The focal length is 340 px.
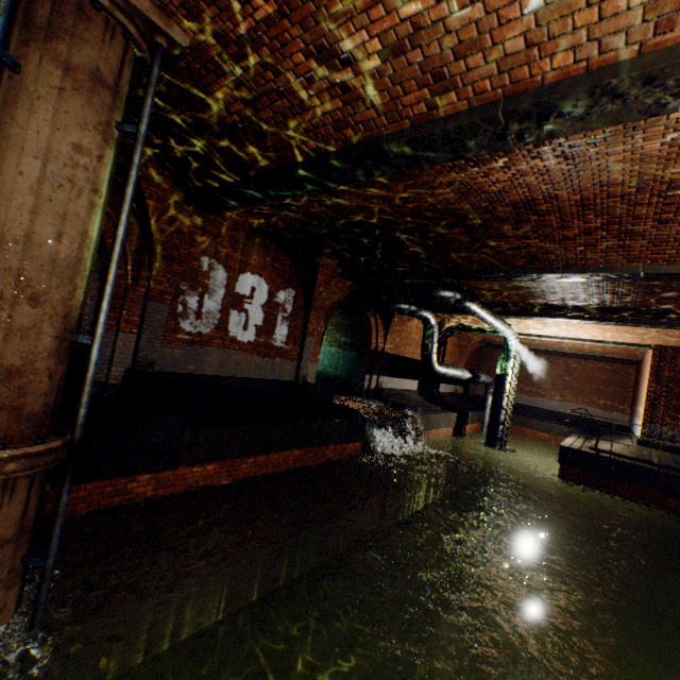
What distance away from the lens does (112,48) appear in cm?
322

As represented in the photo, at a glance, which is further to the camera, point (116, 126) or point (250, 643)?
point (250, 643)

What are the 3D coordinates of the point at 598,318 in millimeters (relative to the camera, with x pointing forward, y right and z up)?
(10570, 8043, 677)

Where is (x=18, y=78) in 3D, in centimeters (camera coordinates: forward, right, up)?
(284, -269, 219)

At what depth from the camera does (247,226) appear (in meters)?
7.97

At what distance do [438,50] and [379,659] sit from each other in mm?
11444

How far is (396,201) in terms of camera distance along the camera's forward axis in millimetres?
6105

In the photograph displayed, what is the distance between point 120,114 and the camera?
344 centimetres

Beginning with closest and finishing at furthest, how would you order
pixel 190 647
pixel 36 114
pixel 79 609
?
pixel 36 114
pixel 79 609
pixel 190 647

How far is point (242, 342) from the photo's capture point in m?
9.67

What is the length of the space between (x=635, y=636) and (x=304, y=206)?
601 inches

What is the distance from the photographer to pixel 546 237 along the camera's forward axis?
6328 mm

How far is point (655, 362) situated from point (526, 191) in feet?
42.2

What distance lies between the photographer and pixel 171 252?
295 inches

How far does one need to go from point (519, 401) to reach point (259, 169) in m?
25.2

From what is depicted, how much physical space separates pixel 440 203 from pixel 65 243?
17.6 feet

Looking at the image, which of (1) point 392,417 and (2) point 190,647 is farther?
(1) point 392,417

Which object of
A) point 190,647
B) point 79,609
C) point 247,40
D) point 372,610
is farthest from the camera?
point 372,610

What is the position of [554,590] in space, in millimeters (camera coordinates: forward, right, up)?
(11633, 7325, -8561)

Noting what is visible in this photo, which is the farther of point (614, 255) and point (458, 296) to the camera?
point (458, 296)

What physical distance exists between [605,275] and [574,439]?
1148 cm

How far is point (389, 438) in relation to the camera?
12.7m

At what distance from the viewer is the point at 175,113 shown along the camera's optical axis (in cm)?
468
